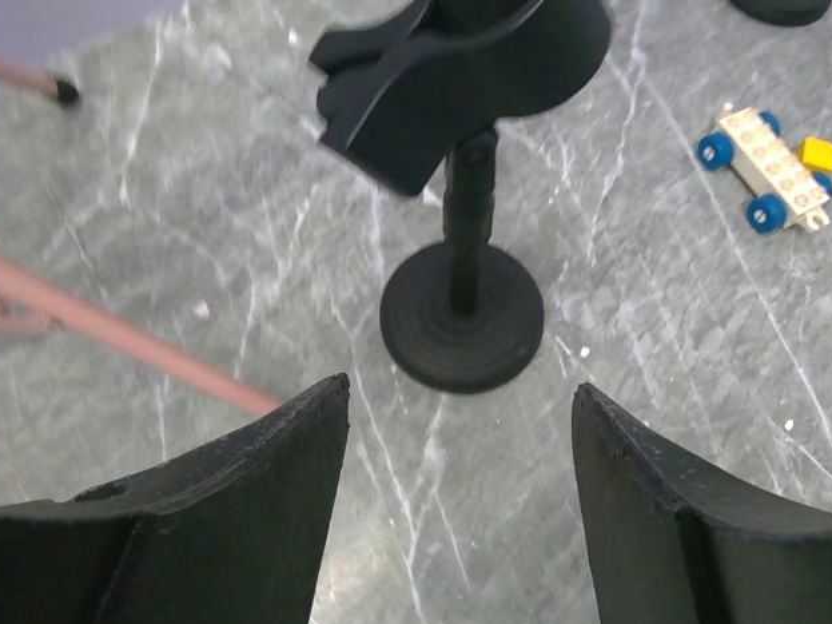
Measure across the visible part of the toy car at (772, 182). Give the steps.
Physical size ≈ 11.1 cm
Endpoints: (717, 121), (817, 231)
Apparent size = √((817 - 717)² + (231 - 121)²) = 149 px
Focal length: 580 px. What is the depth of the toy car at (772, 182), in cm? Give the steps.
Depth = focal length × physical size / apparent size = 580 × 11.1 / 149 = 43.2 cm
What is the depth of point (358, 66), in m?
0.193
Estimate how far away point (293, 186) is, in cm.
42.8
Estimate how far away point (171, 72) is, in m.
0.462
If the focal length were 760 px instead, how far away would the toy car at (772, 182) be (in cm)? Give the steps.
Depth = focal length × physical size / apparent size = 760 × 11.1 / 149 = 56.6 cm
